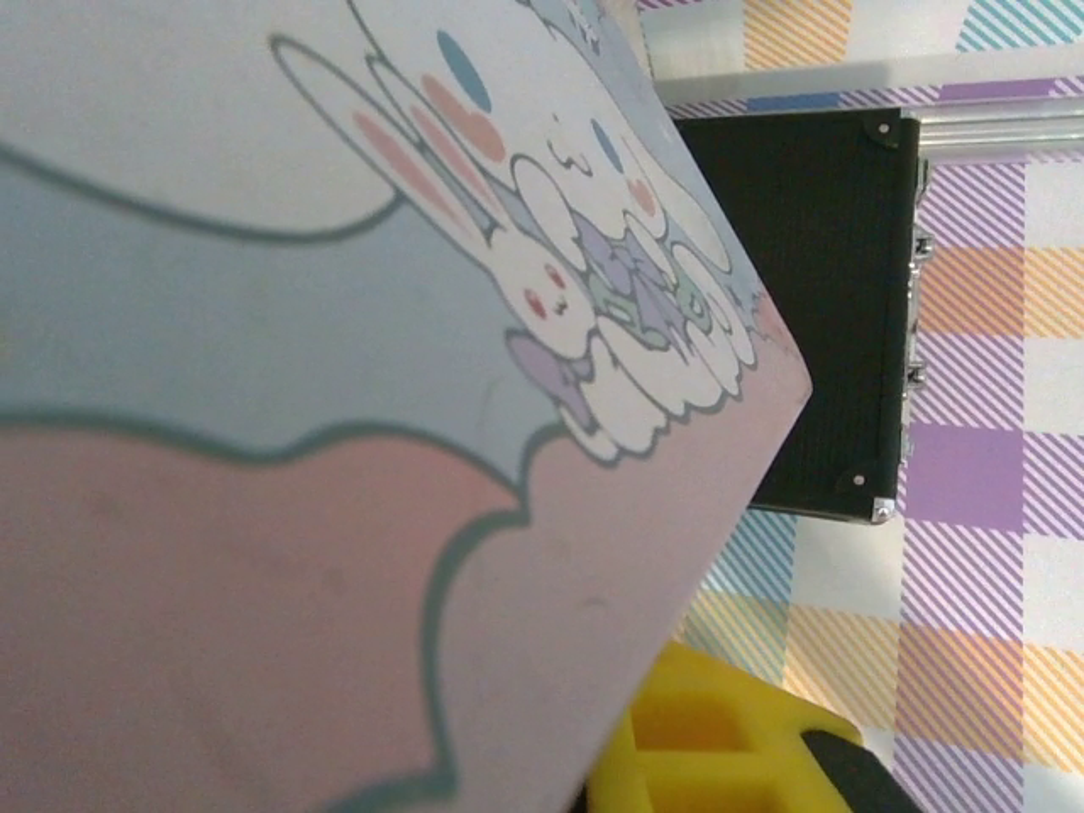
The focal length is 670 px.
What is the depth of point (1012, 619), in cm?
53.2
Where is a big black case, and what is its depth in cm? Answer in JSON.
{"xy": [830, 305], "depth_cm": 45.4}
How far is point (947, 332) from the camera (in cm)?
60.9
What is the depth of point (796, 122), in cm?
49.2
